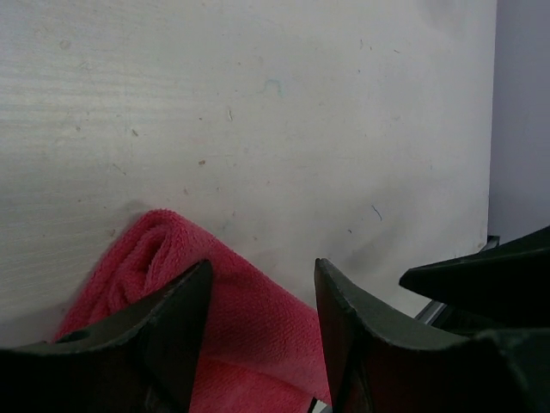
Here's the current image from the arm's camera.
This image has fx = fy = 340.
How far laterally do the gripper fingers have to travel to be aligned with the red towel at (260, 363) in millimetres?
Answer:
1 mm left
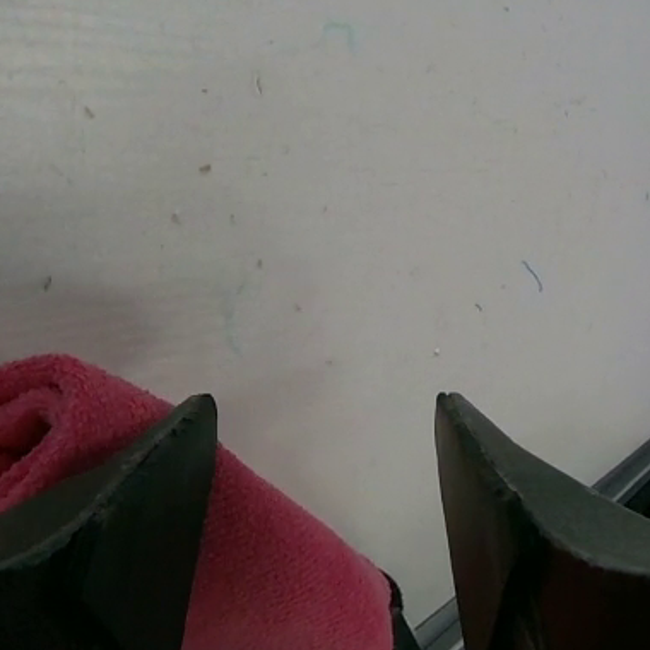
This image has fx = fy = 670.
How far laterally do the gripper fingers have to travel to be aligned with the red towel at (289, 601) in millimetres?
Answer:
10 mm left
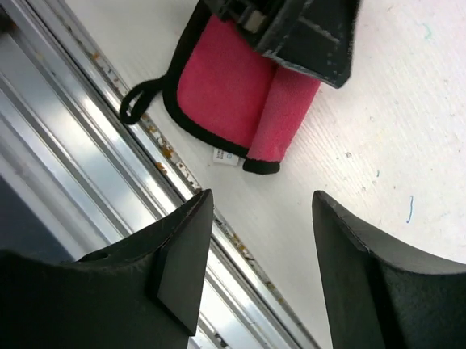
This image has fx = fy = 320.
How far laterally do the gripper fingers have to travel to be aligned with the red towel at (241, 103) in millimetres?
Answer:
17 mm left
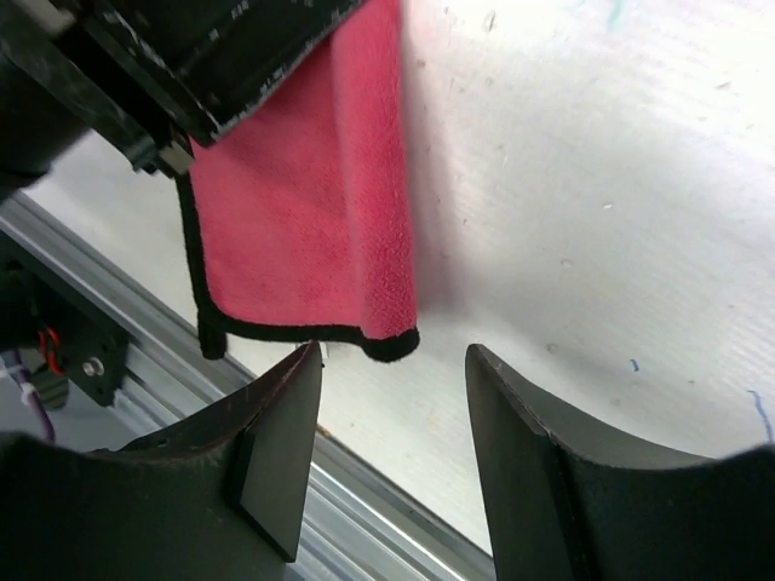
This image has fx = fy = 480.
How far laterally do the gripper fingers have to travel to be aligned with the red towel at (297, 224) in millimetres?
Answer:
44 mm left
